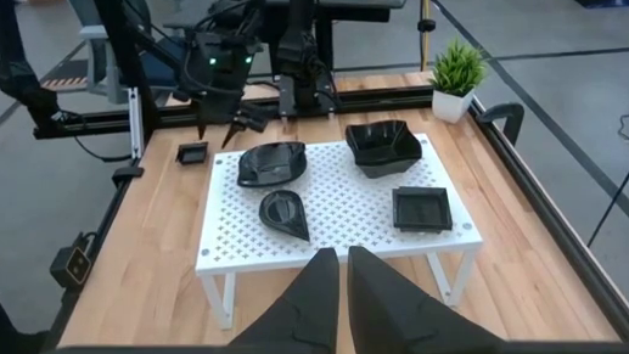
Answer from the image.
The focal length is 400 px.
Q: How far apart are the spot at (x=455, y=21) and the spot at (x=60, y=112) in real space, point to point, in metres?
A: 3.656 m
Q: Give me the range from the camera to the spot at (x=470, y=125). Use metres.
A: 0.850 m
Q: Is distance camera to the spot at (x=35, y=106) smaller than 1.5 m? Return a boolean.
A: true
Q: Which of the spot at (x=455, y=21) and the spot at (x=540, y=153) is at the greater distance from the camera?
A: the spot at (x=455, y=21)
Q: Now determine: the spot at (x=184, y=263) or the spot at (x=381, y=117), which is farther from the camera?
A: the spot at (x=381, y=117)
Q: i need the depth for the spot at (x=60, y=112)
Use metres.
A: 0.900 m
Q: Based on this photo, what's the distance between the spot at (x=35, y=106) and the spot at (x=470, y=125), in metres?
A: 0.946 m
